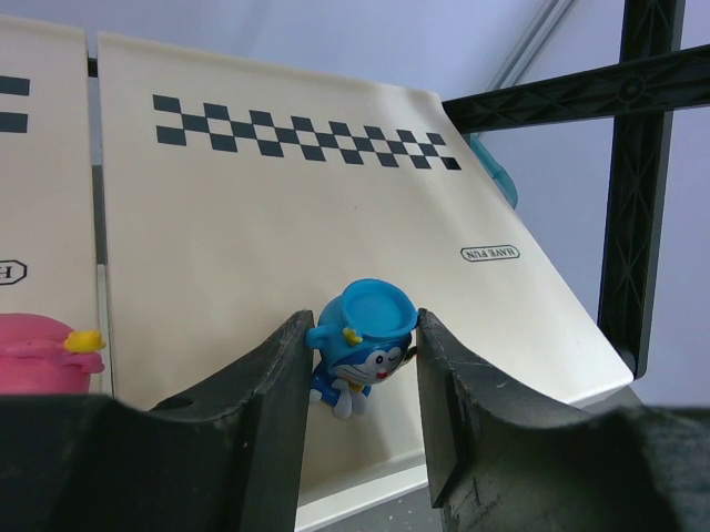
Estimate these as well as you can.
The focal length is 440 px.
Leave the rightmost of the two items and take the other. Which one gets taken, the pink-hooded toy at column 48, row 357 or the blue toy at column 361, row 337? the pink-hooded toy
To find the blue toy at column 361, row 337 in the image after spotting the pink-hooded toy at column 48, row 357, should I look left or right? right
